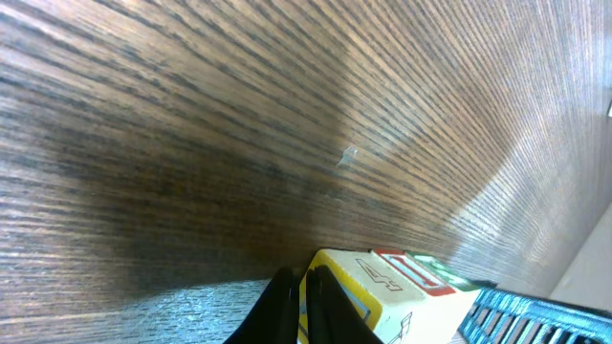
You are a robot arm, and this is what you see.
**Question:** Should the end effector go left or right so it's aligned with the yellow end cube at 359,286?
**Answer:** Right, no doubt.

